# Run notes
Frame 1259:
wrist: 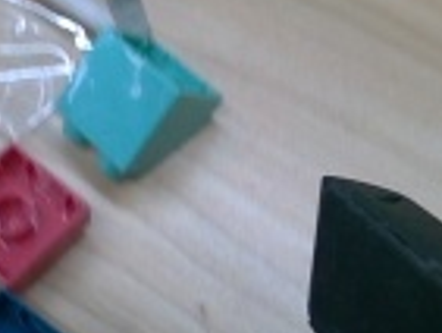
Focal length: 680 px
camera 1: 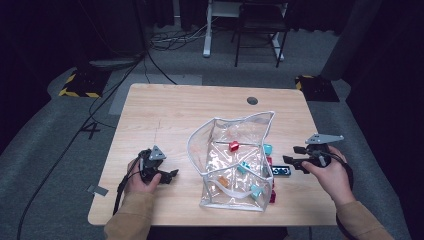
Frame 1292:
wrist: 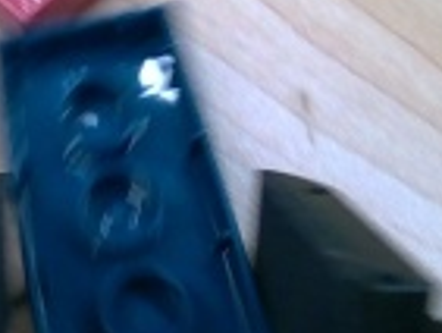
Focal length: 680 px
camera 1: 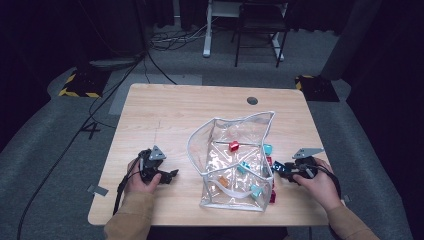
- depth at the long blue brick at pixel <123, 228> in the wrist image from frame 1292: 0.104 m.
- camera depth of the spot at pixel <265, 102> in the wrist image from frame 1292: 0.125 m.
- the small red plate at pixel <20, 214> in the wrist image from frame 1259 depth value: 0.184 m.
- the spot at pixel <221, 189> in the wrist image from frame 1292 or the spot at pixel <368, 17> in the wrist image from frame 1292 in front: The spot at pixel <221, 189> in the wrist image from frame 1292.
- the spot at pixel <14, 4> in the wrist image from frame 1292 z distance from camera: 0.112 m.
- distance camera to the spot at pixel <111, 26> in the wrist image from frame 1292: 0.113 m.
